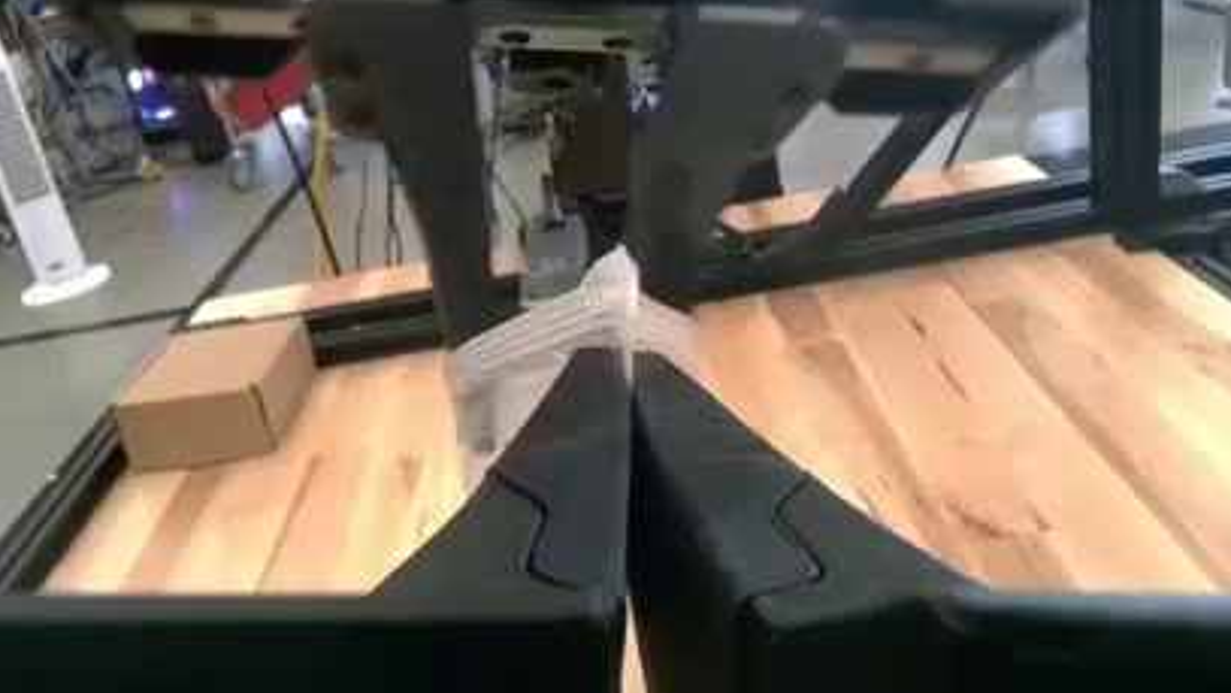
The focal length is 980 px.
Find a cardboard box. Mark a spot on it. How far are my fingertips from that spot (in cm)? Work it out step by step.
Where the fingertips would meet: at (628, 401), depth ≈ 11.0 cm
Cardboard box: at (210, 400), depth ≈ 63.9 cm
Ahead = object depth - fingertip depth = 63.9 - 11.0 = 52.9 cm
Right of the fingertips ≈ -22.4 cm
Down from the fingertips ≈ 9.3 cm
Distance = sqrt(ahead^2 + right^2 + down^2) = sqrt(52.9^2 + (-22.4)^2 + 9.3^2) = 58.2 cm
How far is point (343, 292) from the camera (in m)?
0.868
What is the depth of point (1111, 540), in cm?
43.4
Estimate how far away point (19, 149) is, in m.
3.194
